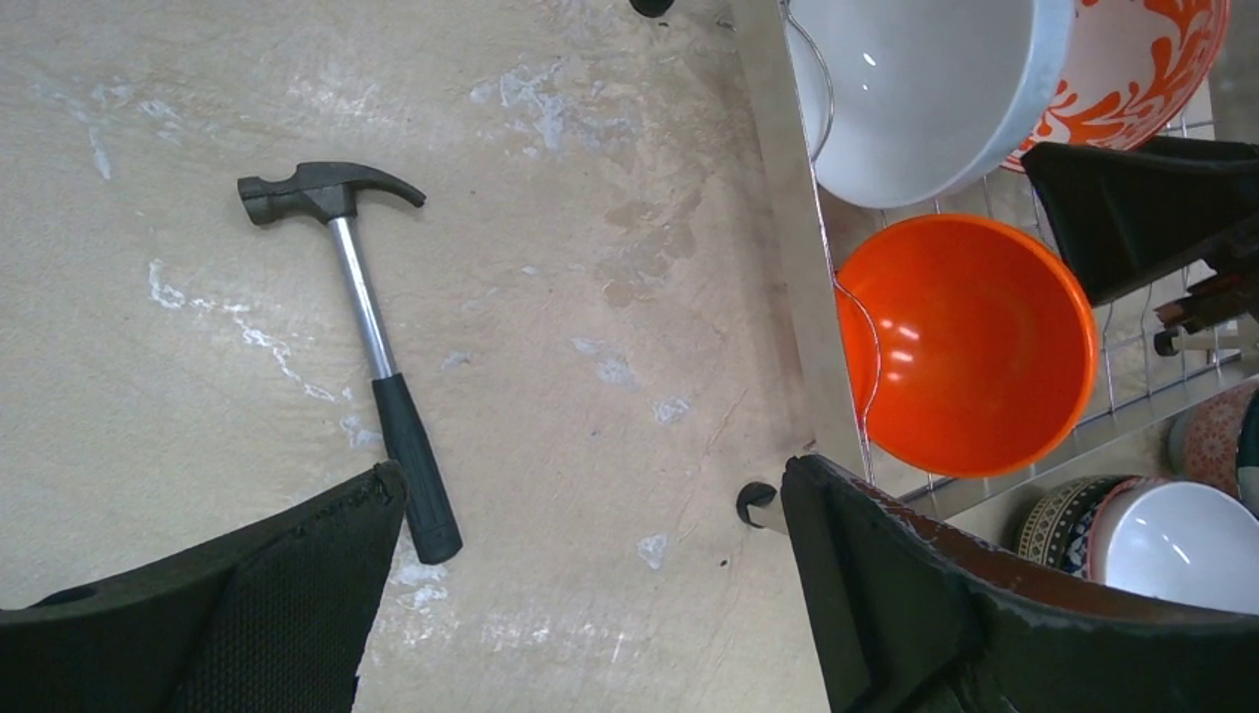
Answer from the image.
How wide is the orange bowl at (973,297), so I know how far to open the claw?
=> 8.9 centimetres
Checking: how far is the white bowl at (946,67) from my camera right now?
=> 24.2 centimetres
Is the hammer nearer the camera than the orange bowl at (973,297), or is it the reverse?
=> The hammer
